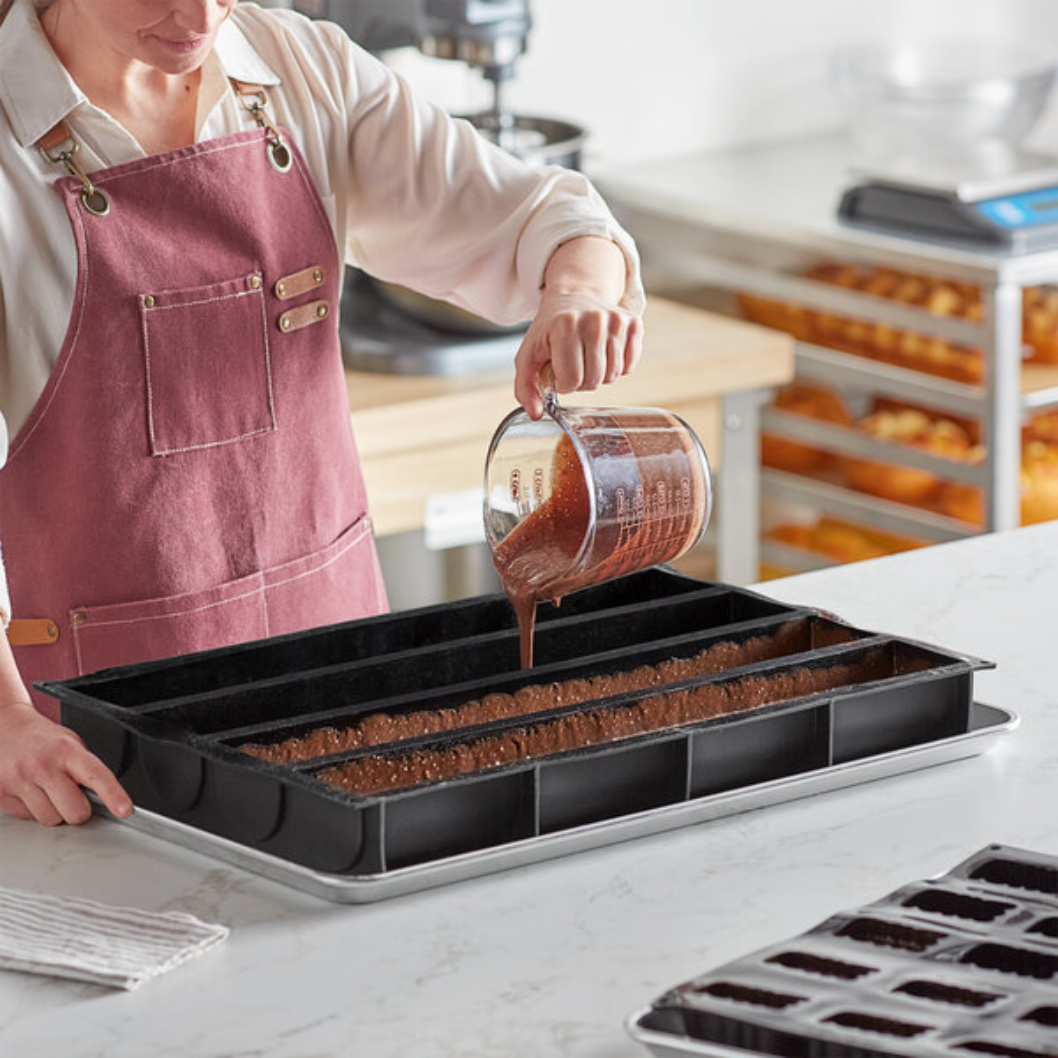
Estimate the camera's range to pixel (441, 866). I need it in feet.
7.5
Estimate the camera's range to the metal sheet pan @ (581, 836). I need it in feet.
7.7
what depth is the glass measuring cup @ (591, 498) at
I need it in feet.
8.1
